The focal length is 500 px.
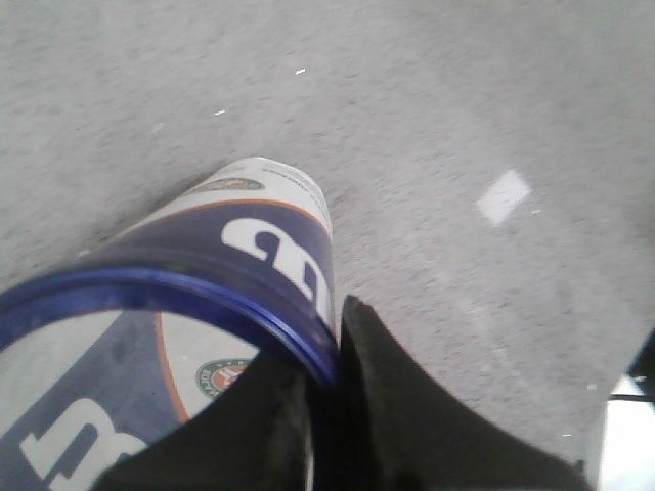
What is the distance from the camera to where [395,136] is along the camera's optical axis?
38.7 centimetres

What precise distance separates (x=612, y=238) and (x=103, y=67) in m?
0.421

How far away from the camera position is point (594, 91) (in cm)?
48.7

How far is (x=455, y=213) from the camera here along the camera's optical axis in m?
0.386

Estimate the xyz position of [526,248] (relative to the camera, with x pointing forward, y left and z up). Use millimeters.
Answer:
(401, -158, -20)

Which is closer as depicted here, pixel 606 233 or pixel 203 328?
pixel 203 328

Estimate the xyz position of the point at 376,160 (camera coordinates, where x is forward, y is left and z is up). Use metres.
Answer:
(0.374, -0.036, 0.047)

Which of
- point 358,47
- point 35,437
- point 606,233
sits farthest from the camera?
point 606,233

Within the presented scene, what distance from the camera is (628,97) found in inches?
19.80

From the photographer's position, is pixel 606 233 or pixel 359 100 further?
pixel 606 233

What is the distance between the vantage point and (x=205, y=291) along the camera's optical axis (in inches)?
3.52

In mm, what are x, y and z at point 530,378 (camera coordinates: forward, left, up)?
(367, -147, -113)

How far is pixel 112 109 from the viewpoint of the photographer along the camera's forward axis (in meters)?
0.314

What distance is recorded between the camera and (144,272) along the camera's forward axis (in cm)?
8.9

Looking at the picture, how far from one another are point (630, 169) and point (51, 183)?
478mm

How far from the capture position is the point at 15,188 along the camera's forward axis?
282 mm

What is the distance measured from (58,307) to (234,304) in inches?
1.24

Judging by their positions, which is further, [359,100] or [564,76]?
[564,76]

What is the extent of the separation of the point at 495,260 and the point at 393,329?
0.348 feet

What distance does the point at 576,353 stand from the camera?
389mm

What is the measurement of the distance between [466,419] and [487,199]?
1.151 ft

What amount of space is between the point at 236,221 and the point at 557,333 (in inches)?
13.20

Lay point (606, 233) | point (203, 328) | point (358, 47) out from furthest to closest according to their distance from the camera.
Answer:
1. point (606, 233)
2. point (358, 47)
3. point (203, 328)
